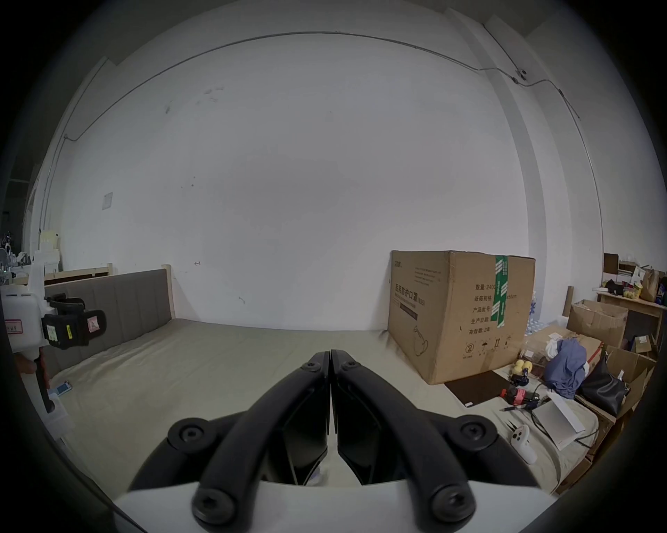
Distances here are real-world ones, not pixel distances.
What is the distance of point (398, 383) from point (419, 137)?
4.857ft

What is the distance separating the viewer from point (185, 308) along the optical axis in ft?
3.71

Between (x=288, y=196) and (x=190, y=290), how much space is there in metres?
0.92

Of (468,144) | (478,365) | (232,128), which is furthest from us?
(468,144)

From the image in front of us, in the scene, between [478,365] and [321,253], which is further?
[321,253]

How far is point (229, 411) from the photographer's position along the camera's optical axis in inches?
17.01

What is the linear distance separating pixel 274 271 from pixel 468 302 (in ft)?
3.32

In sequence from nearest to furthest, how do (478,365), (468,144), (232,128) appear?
1. (478,365)
2. (232,128)
3. (468,144)

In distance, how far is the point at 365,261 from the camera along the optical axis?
1174mm

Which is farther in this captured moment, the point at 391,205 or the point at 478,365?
the point at 391,205

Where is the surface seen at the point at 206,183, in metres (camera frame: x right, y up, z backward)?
(-0.862, 0.566, -1.083)

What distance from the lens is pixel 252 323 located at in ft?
3.81

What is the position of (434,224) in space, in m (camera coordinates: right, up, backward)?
(0.664, 0.279, -1.172)

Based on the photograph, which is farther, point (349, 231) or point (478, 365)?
point (349, 231)

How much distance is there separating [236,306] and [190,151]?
121.4 centimetres

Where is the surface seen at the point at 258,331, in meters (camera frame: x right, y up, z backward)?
(-0.452, -0.386, -1.094)

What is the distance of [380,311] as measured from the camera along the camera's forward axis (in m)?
1.20

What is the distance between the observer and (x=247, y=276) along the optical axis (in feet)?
3.76

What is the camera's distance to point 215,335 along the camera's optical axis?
0.95 metres

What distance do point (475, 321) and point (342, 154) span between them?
1145 mm

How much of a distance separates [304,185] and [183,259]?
966 millimetres

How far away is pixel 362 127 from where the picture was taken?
1100 mm

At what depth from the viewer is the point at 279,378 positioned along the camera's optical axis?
0.65 meters
